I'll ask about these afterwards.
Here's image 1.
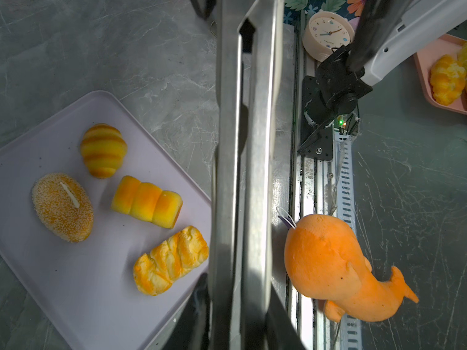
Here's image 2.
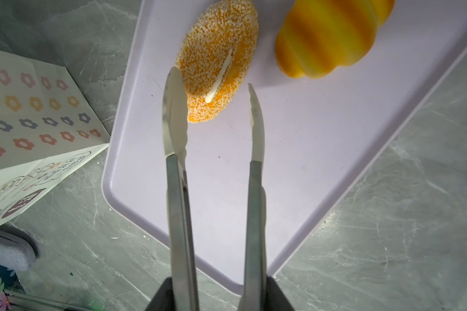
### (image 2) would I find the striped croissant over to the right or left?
Right.

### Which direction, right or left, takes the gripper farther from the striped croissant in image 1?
Right.

